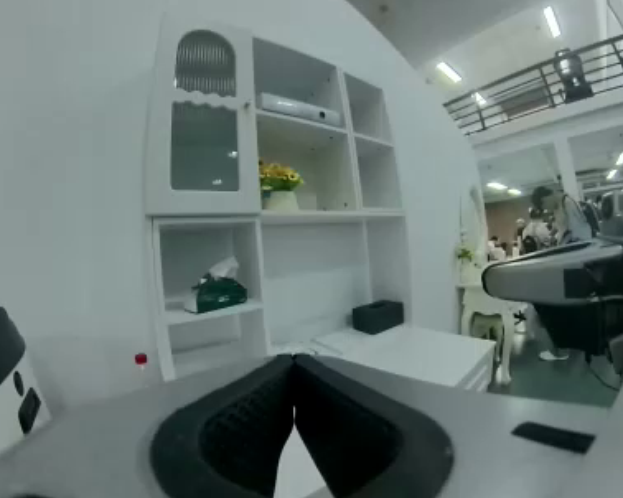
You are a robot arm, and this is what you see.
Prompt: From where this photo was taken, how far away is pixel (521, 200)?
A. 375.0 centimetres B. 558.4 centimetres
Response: A

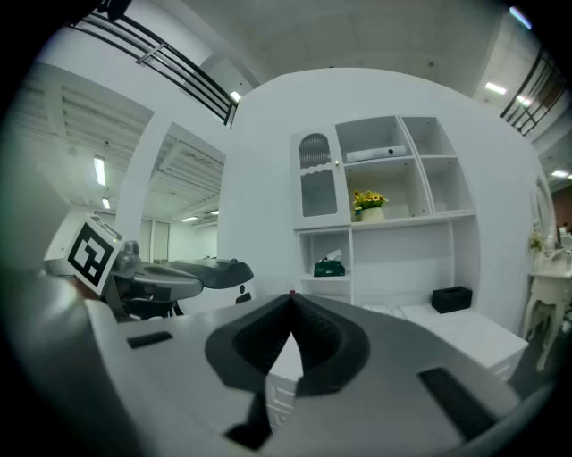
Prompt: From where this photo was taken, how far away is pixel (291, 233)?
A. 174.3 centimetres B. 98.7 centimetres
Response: B

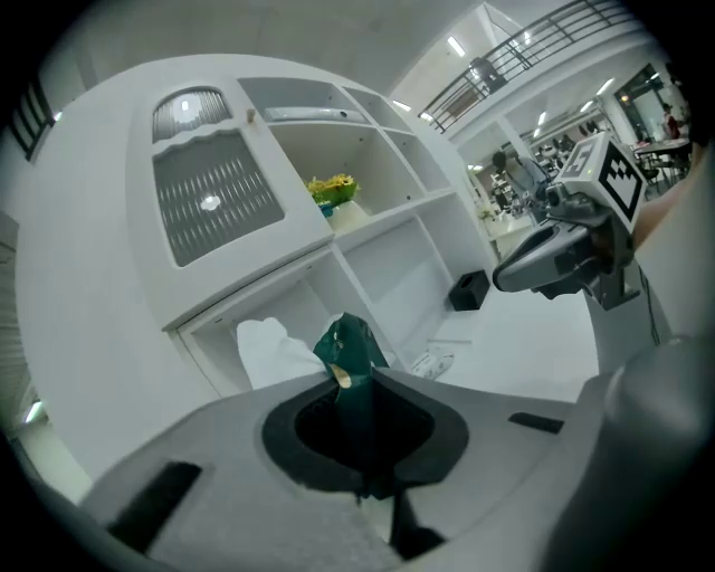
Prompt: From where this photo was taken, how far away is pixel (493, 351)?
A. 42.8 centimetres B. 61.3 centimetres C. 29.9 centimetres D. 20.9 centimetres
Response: A

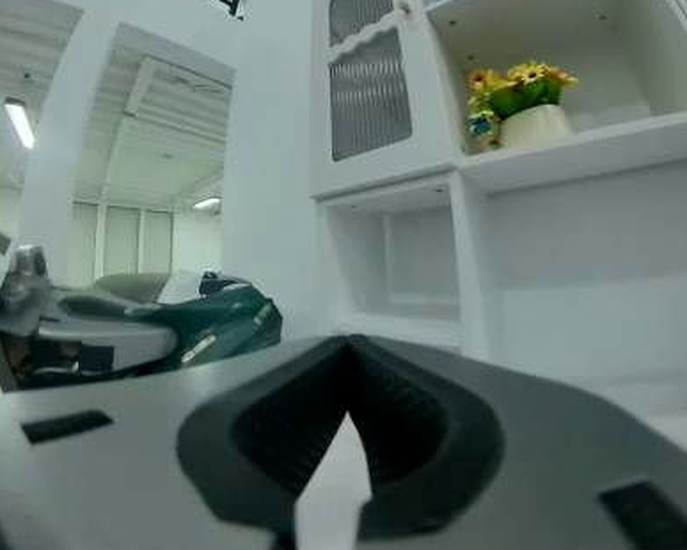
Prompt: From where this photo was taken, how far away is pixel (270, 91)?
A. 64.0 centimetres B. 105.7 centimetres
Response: B

